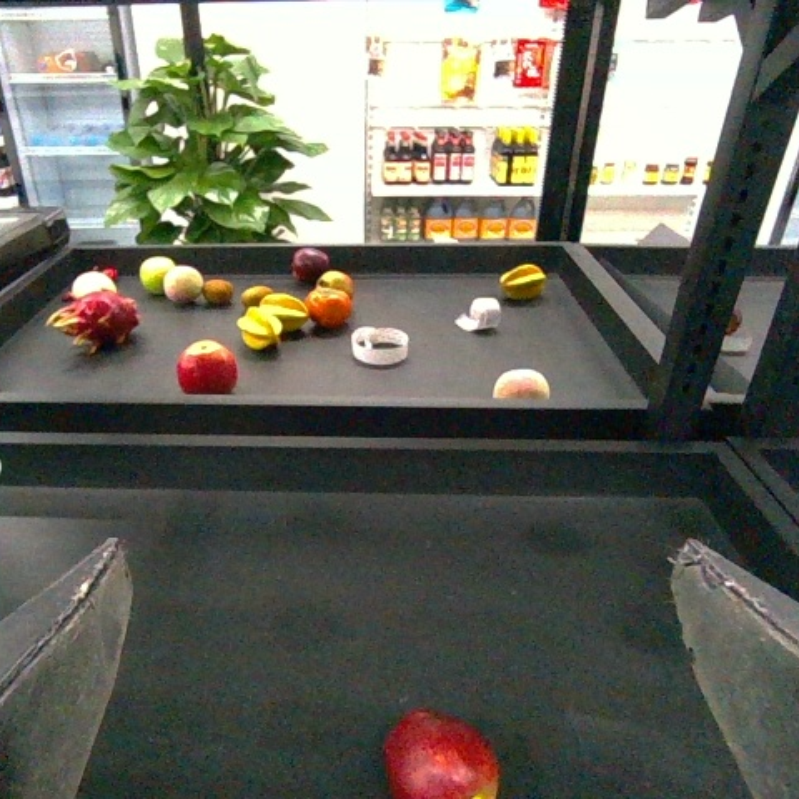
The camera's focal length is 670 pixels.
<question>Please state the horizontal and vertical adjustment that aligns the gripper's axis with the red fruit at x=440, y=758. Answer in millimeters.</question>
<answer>It's 69 mm to the right and 385 mm down in the gripper's frame.</answer>
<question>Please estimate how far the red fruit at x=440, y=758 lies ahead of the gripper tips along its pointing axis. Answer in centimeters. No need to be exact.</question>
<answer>Still 21 cm.</answer>
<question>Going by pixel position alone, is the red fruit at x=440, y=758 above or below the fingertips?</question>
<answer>In the camera image, the red fruit at x=440, y=758 is below the fingertips.</answer>
